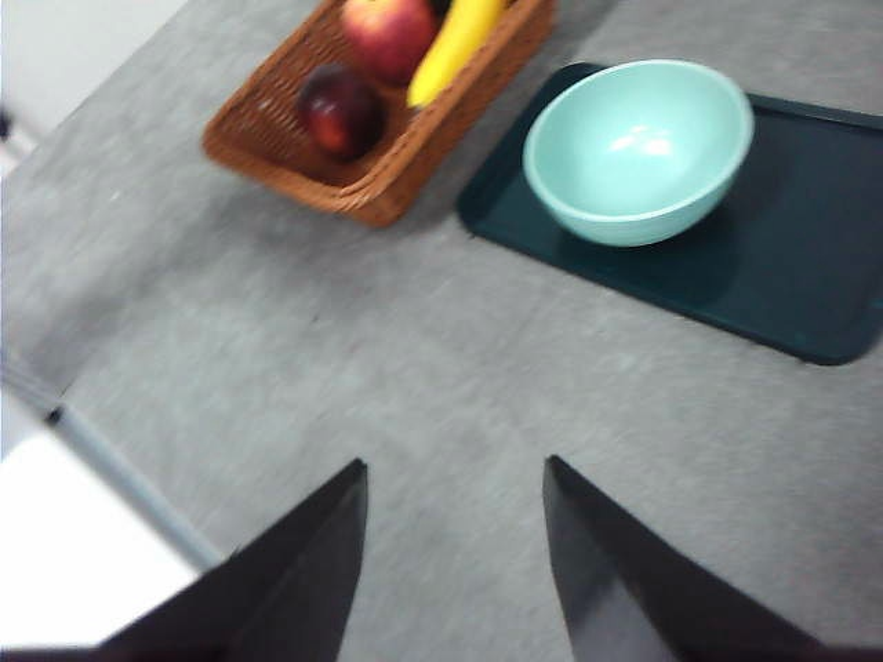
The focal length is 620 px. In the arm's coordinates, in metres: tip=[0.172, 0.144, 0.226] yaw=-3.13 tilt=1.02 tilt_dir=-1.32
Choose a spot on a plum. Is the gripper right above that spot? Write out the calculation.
Plum: at (341, 112)
Going straight down, the gripper lands at: (616, 639)
Offset right in the image ≈ -0.140 m
Offset up in the image ≈ 0.348 m
Image right, in the arm's axes = (cos(yaw), sin(yaw)) = (cos(-3.13), sin(-3.13)) = (-1.000, -0.012)
Image up, in the arm's axes = (-sin(yaw), cos(yaw)) = (0.012, -1.000)
Move = offset right * image right + offset up * image up = -0.140 * (-1.000, -0.012) + 0.348 * (0.012, -1.000) = (0.144, -0.346) m
Target = tip + move = (0.172, 0.144) + (0.144, -0.346) = (0.316, -0.202) m
Distance to move = sqrt(0.144^2 + (-0.346)^2) = 0.375 m
Lined up (within 0.02 m)? 0.375 >= 0.02, so no
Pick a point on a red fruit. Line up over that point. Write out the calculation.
Red fruit: at (388, 31)
Going straight down, the gripper lands at: (616, 639)
Offset right in the image ≈ -0.101 m
Offset up in the image ≈ 0.414 m
Image right, in the arm's axes = (cos(yaw), sin(yaw)) = (cos(-3.13), sin(-3.13)) = (-1.000, -0.012)
Image up, in the arm's axes = (-sin(yaw), cos(yaw)) = (0.012, -1.000)
Move = offset right * image right + offset up * image up = -0.101 * (-1.000, -0.012) + 0.414 * (0.012, -1.000) = (0.106, -0.413) m
Target = tip + move = (0.172, 0.144) + (0.106, -0.413) = (0.278, -0.269) m
Distance to move = sqrt(0.106^2 + (-0.413)^2) = 0.426 m
Already lined up (within 0.02 m)? 0.426 >= 0.02, so no
